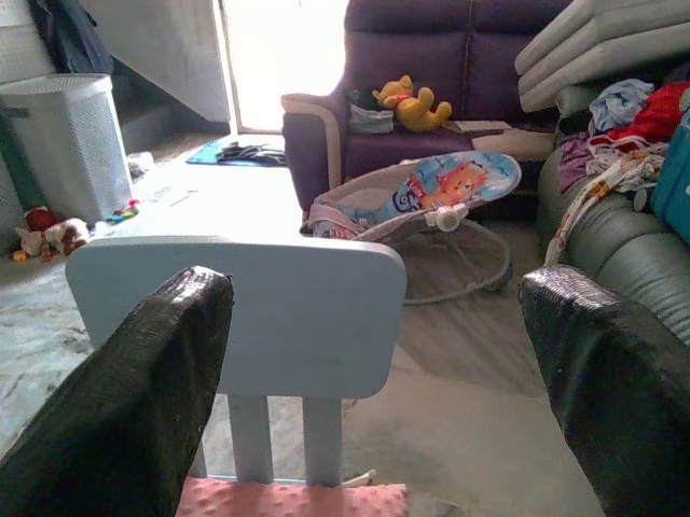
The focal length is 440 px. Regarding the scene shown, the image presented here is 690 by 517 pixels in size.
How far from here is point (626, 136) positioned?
43.49 inches

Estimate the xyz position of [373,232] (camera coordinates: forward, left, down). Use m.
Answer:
(1.271, -0.077, -0.067)

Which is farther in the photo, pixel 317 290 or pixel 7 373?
pixel 7 373

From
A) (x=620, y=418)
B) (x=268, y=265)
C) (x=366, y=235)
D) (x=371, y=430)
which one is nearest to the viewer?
(x=620, y=418)

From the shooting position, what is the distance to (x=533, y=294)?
0.314 feet

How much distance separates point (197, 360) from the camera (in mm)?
79

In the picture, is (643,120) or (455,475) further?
(643,120)

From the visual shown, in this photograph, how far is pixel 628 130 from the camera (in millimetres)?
1126

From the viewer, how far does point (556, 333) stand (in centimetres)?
8.6

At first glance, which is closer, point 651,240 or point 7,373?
point 651,240

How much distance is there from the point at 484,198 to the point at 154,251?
1.042 metres

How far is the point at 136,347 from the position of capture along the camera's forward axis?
2.56 inches

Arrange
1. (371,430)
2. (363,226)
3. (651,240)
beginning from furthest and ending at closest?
(363,226) > (371,430) > (651,240)

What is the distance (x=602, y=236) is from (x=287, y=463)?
860mm

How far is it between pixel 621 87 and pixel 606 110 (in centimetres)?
7.4

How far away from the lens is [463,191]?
4.705ft

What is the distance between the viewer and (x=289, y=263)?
17.89 inches

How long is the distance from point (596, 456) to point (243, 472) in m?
0.580

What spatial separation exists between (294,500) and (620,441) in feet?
1.777

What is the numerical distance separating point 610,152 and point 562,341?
123.8 cm

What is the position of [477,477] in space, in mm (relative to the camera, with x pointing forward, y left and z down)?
(923, -275, 470)

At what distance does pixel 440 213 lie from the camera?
1253 millimetres

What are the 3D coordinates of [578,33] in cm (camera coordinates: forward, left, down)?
(132.2, -70.1, -67.3)
